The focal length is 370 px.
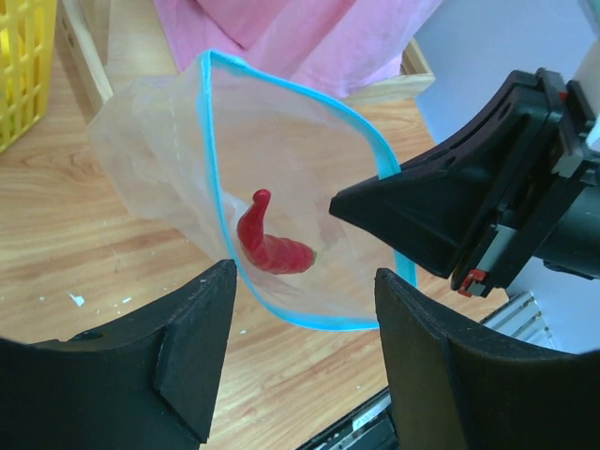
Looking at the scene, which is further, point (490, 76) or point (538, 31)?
point (490, 76)

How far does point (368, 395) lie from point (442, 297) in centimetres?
20.5

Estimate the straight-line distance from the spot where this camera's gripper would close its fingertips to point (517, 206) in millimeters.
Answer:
102

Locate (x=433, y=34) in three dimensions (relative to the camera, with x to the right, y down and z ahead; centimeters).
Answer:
(25.1, -38.2, 71.3)

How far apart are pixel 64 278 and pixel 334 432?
33.2 cm

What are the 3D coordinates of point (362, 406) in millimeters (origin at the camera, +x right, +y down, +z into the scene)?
(70, 219, 448)

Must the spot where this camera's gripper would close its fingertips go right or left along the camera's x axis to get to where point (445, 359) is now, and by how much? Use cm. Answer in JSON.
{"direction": "right", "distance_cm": 2.8}

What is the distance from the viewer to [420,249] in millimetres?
204

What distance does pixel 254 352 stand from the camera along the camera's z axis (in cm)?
40.7

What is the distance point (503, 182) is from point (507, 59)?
0.594 meters

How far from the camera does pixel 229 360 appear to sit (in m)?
0.391

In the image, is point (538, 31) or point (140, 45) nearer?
point (140, 45)

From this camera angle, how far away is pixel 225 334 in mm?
131

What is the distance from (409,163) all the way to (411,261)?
57 millimetres

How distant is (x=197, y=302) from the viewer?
0.098 meters

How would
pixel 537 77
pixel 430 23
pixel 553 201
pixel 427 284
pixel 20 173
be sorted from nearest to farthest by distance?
pixel 553 201 < pixel 537 77 < pixel 20 173 < pixel 427 284 < pixel 430 23

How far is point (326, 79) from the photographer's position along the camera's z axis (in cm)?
31.9

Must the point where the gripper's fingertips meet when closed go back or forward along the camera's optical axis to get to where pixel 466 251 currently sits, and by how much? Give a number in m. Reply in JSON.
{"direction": "forward", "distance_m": 0.038}

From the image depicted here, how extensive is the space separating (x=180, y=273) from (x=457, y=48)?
640 mm

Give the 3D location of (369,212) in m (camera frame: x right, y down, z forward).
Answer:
(0.037, -0.009, 0.214)

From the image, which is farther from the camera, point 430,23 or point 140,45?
point 430,23

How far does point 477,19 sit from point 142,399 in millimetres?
777

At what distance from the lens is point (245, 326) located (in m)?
0.412

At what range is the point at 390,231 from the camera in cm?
21.1

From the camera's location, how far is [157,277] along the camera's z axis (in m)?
0.384

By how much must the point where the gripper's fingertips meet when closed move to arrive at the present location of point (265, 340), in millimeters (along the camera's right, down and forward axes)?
(-45, 110, 268)

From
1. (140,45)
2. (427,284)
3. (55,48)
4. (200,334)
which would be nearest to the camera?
(200,334)
